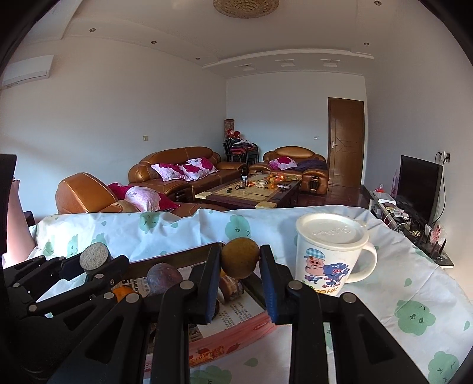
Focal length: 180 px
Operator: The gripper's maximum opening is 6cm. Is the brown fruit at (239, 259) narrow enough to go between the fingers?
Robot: Yes.
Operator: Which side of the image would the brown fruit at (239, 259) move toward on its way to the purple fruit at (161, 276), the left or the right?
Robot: left
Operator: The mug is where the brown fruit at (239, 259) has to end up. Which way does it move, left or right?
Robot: right
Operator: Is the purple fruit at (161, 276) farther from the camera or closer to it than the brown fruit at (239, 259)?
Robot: farther
